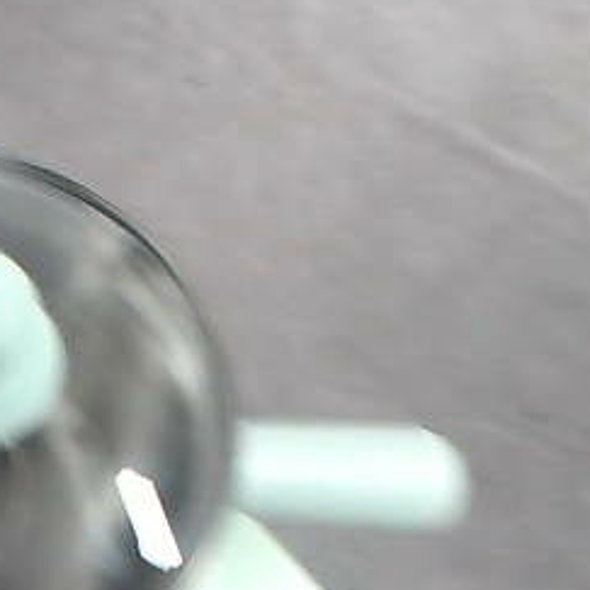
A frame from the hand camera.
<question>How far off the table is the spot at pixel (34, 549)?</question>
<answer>Approx. 133 millimeters.</answer>
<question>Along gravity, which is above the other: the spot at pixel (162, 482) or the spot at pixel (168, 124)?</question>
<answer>The spot at pixel (162, 482).</answer>
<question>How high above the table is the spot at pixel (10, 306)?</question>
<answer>Approx. 181 millimeters.</answer>
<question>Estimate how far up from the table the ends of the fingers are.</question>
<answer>Approx. 292 millimeters.</answer>
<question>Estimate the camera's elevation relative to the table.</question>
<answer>Approx. 399 millimeters.</answer>
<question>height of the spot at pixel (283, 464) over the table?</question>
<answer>Approx. 113 millimeters.</answer>
